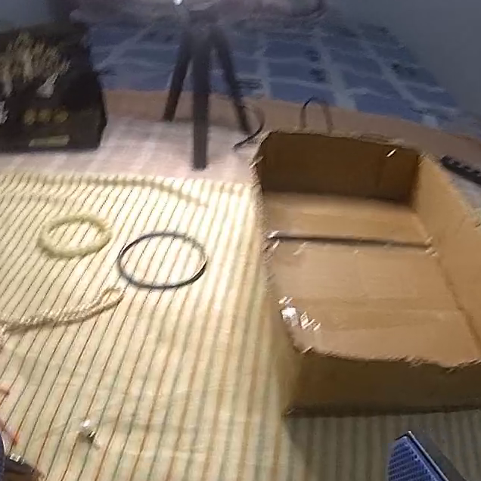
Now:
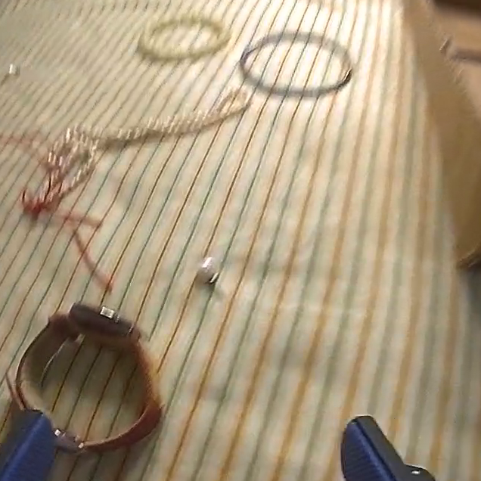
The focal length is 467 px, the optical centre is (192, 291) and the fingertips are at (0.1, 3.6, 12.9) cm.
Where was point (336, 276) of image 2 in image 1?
[183, 430]
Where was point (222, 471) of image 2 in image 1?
out of view
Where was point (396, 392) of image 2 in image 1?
out of view
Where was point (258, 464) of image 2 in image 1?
out of view
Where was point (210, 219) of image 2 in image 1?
[89, 390]
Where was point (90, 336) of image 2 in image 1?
[2, 475]
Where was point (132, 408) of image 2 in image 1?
out of view
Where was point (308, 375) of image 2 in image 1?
out of view
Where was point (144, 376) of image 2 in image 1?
out of view
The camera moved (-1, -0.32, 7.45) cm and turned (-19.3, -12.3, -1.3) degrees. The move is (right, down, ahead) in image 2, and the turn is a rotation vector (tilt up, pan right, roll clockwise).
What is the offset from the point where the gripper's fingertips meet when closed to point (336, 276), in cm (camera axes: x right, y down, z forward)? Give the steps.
Match in image 1: (183, 430)
Lens distortion: too large to triangulate
Depth by eye: about 19.1 cm
Right of the camera: about 6.1 cm
Down from the camera: about -0.6 cm
From the fingertips = (right, down, depth) - fingertips = (6.1, -0.6, 19.1) - (0.1, 3.6, 12.9) = (6.0, -4.2, 6.2) cm
Between the fingers? no
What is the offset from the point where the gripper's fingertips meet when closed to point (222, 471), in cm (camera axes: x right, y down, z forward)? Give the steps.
Match in image 1: out of view, so can't triangulate
Depth by eye: about 16.4 cm
Right of the camera: about 1.1 cm
Down from the camera: about 6.7 cm
From the fingertips = (right, down, depth) - fingertips = (1.1, 6.7, 16.4) - (0.1, 3.6, 12.9) = (1.0, 3.1, 3.5) cm
Between the fingers? no
